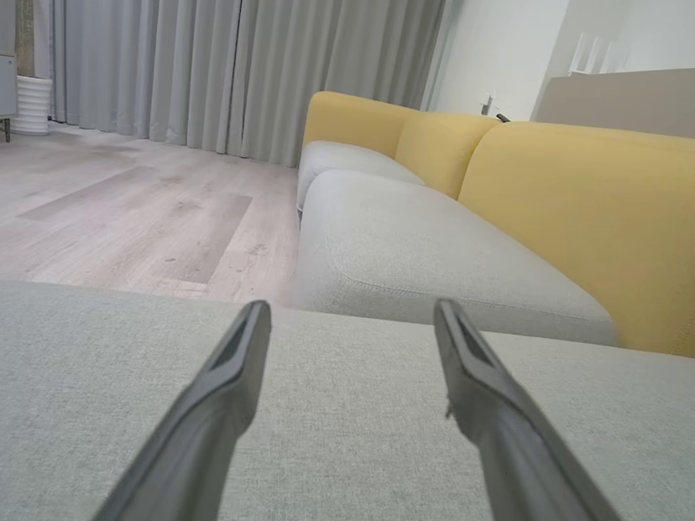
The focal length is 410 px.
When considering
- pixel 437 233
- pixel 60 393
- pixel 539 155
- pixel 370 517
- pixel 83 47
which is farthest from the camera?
pixel 83 47

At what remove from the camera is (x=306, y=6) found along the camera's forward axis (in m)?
3.25

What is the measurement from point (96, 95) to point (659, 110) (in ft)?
12.10

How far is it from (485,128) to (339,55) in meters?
2.15

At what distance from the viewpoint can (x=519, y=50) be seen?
2006 mm

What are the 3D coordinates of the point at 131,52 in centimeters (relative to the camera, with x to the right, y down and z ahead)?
(-167.9, -162.0, 321.3)

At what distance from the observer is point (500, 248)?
2.927 ft

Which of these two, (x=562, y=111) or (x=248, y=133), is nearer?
(x=562, y=111)

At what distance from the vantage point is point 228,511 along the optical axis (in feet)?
0.64

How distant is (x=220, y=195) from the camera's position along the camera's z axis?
2245 mm

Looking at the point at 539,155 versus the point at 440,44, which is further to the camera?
the point at 440,44

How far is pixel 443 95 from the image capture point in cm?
302.9

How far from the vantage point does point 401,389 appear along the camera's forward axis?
314mm

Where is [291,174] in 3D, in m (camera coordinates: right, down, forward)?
(-0.430, -0.660, 3.200)

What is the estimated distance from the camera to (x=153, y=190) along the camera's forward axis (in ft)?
6.78

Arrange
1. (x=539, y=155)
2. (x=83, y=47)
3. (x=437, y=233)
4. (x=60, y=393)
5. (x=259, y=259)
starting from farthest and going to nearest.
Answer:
(x=83, y=47), (x=259, y=259), (x=539, y=155), (x=437, y=233), (x=60, y=393)

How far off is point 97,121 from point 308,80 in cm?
174.1

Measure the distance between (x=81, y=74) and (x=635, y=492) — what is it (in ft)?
13.31

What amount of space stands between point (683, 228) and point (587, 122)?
93.0cm

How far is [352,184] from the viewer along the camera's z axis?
1285 millimetres

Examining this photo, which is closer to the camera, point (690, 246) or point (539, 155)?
point (690, 246)

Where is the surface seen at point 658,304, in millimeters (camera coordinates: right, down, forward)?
(555, 79, 714)

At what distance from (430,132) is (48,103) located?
248.9 cm
